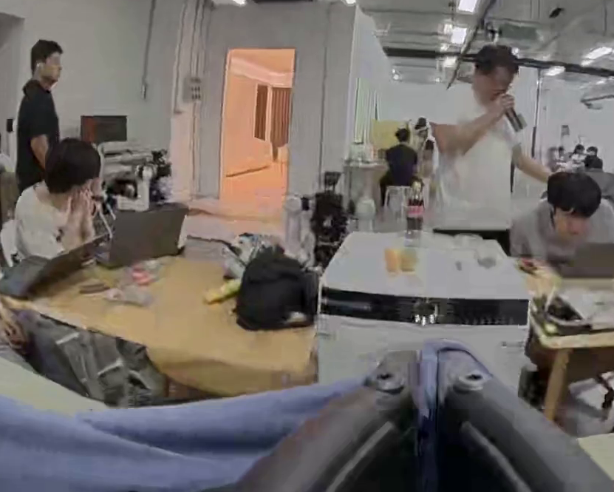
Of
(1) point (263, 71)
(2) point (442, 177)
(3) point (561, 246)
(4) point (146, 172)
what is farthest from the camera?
(1) point (263, 71)

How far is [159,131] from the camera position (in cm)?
579.4

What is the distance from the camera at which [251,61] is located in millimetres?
6027

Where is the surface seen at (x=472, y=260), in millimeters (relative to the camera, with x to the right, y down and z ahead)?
(518, 56, 1262)

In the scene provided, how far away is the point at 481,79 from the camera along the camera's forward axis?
1649 millimetres

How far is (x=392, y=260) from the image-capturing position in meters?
1.232

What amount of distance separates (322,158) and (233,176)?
1.501 meters

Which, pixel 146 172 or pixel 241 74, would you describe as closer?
pixel 146 172

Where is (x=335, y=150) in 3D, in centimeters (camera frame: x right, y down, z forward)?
(38.3, -136.0, 593.9)

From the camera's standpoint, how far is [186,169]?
618.7 centimetres

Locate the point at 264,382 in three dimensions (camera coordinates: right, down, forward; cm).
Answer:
(-11.1, 32.5, 99.7)

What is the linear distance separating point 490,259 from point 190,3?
5899 mm

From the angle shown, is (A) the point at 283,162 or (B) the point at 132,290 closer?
(B) the point at 132,290

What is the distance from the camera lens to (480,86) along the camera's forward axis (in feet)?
5.469

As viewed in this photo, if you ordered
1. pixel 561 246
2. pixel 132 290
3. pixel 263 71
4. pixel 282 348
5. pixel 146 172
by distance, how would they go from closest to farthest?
pixel 282 348 → pixel 132 290 → pixel 561 246 → pixel 146 172 → pixel 263 71

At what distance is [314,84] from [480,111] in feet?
14.706

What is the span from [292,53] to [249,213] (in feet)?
7.788

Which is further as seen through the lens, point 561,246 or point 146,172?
point 146,172

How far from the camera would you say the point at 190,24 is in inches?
218.32

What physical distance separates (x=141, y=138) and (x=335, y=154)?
2.884m

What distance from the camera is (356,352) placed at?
1.166 m

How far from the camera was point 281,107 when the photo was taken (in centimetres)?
616.5

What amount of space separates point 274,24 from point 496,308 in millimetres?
5792
